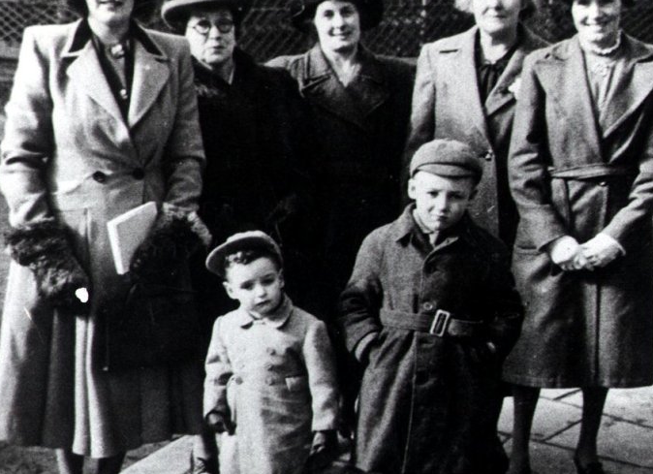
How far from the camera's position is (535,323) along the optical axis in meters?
3.46

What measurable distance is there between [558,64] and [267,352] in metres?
1.45

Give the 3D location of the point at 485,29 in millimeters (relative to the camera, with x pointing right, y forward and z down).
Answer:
(595, 3511, -773)

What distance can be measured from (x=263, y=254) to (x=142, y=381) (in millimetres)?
667

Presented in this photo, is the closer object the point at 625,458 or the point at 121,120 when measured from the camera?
the point at 121,120

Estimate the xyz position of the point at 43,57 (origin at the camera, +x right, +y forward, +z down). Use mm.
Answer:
(-920, 3112, -581)

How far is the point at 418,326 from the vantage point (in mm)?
2992

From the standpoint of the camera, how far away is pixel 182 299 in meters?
3.29

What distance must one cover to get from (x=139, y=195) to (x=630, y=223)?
1.72 metres

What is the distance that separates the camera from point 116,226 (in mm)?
3081

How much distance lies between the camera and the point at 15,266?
10.5ft

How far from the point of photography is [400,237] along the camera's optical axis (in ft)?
9.99

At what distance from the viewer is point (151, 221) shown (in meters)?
3.19

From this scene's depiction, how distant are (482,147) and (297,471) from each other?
1385mm

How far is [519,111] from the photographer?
3.41 meters

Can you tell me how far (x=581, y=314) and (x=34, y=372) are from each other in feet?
6.41

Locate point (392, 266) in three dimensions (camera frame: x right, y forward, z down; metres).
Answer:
(0.22, 3.05, 0.09)

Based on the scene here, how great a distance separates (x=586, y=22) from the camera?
3297 mm

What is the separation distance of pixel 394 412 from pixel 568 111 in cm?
124

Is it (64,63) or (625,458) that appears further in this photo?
(625,458)

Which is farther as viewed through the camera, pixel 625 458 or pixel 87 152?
pixel 625 458
